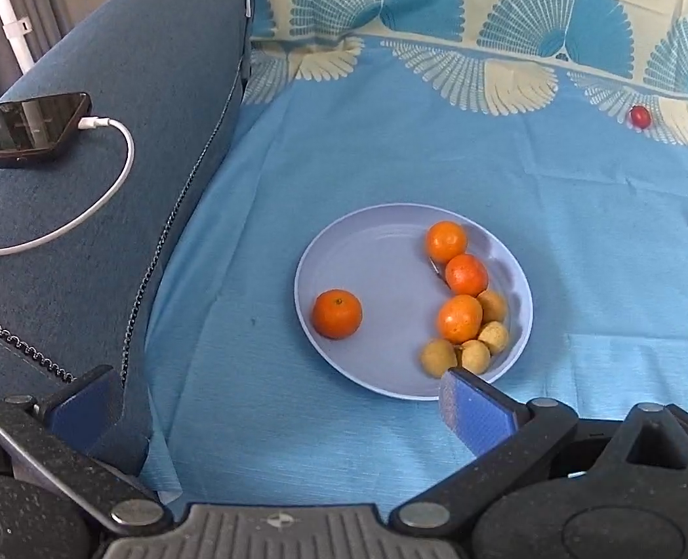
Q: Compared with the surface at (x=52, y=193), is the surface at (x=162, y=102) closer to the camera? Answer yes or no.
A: no
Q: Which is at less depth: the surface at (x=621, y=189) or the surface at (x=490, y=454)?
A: the surface at (x=490, y=454)
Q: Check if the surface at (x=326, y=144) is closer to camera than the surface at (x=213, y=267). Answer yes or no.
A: no
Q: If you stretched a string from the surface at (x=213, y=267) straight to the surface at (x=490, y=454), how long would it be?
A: approx. 37.4 centimeters
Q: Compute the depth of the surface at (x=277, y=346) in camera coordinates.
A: approx. 37.7 centimeters
